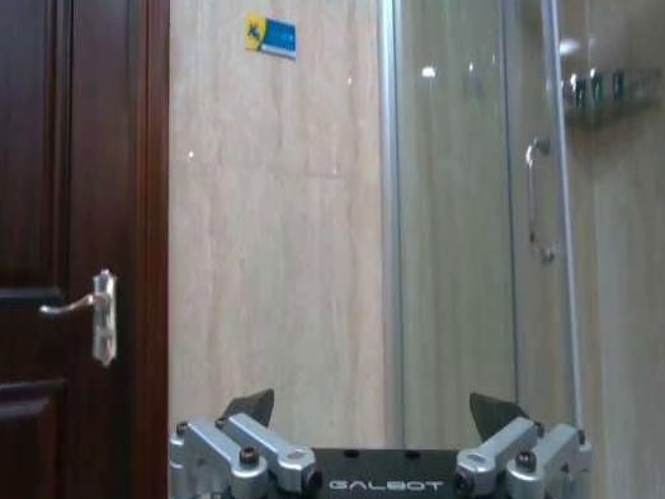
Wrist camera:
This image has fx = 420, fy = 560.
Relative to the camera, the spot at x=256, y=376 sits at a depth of 34.9 inches.
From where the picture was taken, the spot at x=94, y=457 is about 33.2 inches away.
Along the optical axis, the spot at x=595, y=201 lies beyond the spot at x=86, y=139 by 20.6 inches.
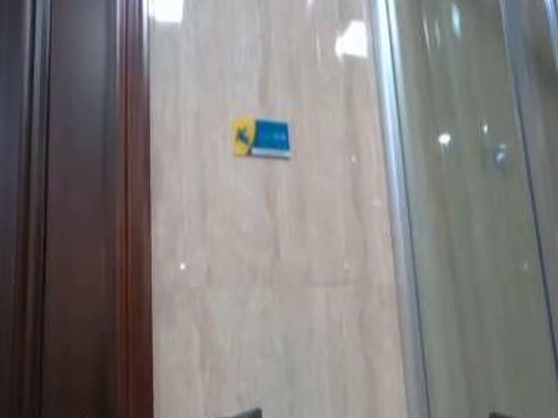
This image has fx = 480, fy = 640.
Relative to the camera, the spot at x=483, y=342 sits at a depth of 31.0 inches.
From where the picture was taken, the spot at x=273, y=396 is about 35.1 inches away.
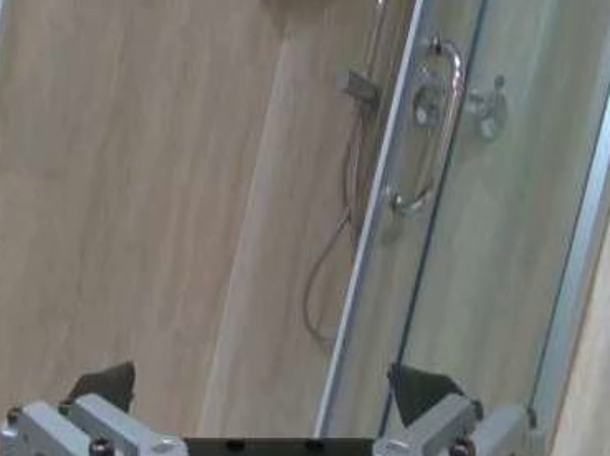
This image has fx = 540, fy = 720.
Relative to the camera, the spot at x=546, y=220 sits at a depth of 35.6 inches.
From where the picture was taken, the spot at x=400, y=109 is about 25.1 inches away.
